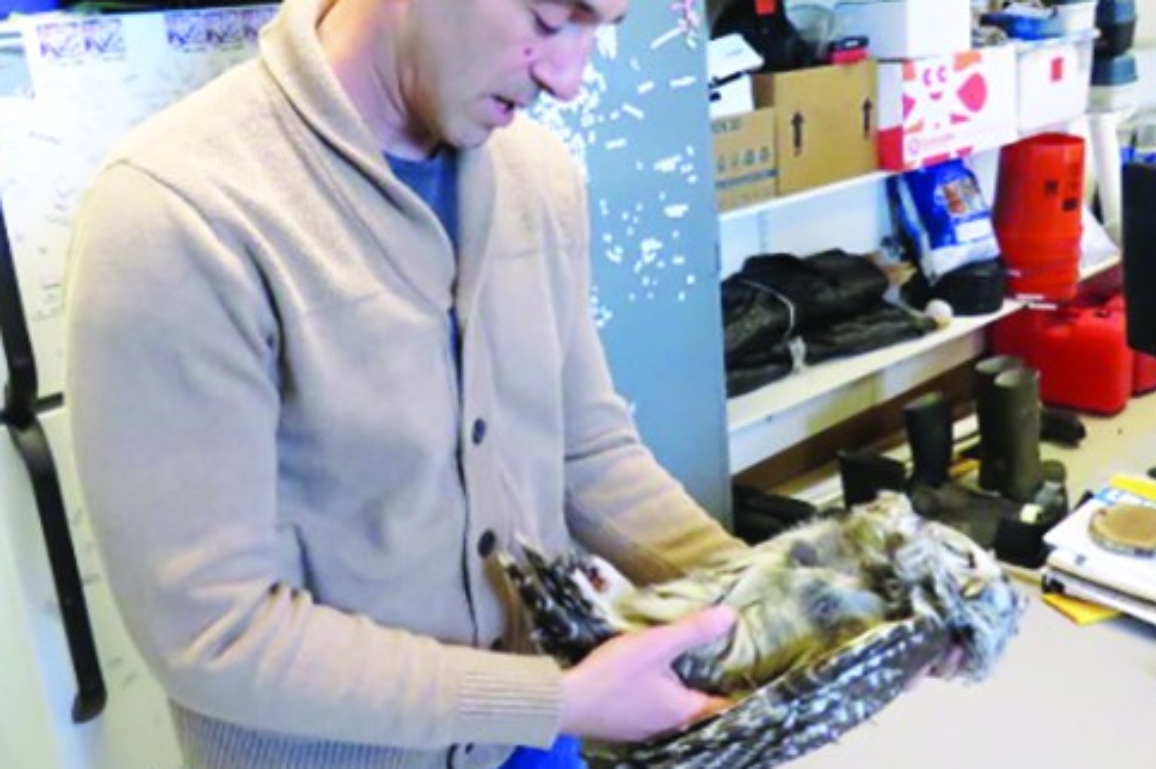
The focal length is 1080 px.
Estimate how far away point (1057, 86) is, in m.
3.379
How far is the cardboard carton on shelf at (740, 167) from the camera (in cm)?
251.8
